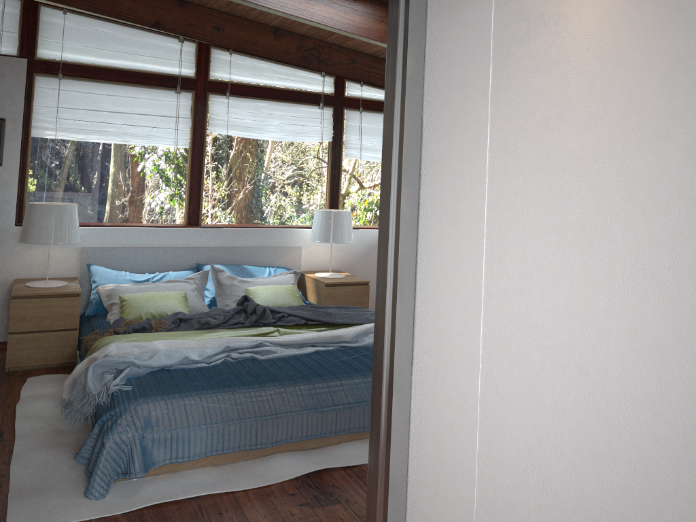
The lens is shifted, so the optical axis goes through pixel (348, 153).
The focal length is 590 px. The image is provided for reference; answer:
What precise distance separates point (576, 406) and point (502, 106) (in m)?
0.53

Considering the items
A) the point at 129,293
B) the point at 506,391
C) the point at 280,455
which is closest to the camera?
the point at 506,391

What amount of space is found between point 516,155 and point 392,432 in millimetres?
681

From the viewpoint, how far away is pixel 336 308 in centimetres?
433

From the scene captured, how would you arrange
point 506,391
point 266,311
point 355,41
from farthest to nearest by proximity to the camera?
point 355,41, point 266,311, point 506,391

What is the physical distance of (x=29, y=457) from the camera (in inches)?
107

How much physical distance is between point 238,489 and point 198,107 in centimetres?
340

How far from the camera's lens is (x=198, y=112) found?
5271 millimetres

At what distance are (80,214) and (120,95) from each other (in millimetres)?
1028

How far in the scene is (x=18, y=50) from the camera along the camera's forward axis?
463 centimetres

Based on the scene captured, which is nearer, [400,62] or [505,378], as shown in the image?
[505,378]

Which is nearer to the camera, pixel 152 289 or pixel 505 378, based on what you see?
pixel 505 378

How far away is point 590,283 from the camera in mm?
919

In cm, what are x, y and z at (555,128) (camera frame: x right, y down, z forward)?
(35, -4, 100)

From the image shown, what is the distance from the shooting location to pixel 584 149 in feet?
3.11

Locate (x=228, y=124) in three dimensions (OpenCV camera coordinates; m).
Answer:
(-1.08, -0.26, 5.35)

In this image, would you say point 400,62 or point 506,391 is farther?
point 400,62

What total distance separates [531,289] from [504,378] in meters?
0.18

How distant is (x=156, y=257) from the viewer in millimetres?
4913

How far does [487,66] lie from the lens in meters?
1.17

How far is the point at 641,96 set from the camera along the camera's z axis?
0.86 meters

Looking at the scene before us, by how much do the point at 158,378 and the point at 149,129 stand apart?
8.25 feet

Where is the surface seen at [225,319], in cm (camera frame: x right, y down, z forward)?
(-80, 110, 390)
